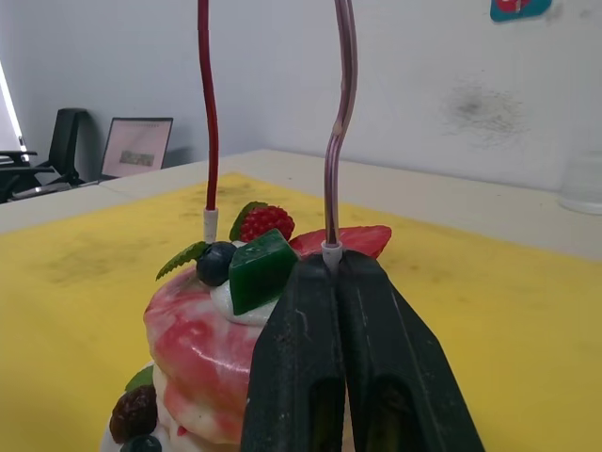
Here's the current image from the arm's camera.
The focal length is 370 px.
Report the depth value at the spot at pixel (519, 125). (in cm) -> 50.1 cm
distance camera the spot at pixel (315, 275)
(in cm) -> 8.1 cm
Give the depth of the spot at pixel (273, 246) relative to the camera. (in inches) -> 4.3 in
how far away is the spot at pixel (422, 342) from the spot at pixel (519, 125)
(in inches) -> 21.3 in
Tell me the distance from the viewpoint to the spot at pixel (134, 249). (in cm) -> 32.0 cm
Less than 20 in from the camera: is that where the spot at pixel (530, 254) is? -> yes
